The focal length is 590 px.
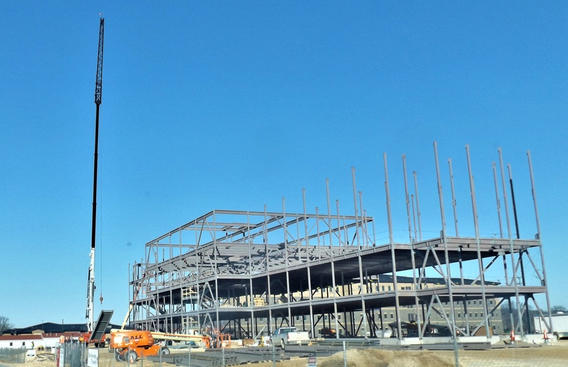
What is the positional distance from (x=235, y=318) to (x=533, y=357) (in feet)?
150

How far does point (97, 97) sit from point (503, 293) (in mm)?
36445

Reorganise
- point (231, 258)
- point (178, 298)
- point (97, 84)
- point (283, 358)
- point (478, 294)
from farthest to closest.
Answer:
point (178, 298)
point (231, 258)
point (97, 84)
point (478, 294)
point (283, 358)

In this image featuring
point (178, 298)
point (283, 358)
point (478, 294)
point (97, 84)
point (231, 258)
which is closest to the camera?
point (283, 358)

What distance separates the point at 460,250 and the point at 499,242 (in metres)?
2.92

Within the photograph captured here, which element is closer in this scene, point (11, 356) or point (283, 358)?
point (283, 358)

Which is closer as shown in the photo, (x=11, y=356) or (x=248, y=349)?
(x=248, y=349)

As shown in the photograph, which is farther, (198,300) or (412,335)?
(198,300)

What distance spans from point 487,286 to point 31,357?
47.5 metres

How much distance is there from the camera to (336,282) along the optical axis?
219ft

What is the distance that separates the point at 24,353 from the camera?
57599mm

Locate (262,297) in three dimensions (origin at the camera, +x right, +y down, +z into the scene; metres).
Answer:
(-2.77, 14.41, 74.37)

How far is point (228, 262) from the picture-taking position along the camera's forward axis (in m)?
63.3

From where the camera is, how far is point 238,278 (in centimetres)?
5830

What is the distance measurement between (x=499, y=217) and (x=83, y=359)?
30012mm

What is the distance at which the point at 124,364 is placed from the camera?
123ft

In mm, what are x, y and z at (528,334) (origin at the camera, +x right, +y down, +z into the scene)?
(16469, 10175, 39788)

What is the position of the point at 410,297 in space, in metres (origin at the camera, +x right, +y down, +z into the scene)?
(8.95, 8.11, 41.78)

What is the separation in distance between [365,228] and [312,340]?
1728 cm

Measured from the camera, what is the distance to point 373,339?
131 feet

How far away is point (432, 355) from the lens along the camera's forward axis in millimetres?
27889

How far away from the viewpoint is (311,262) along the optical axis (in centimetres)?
4982

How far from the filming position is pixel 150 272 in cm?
7635
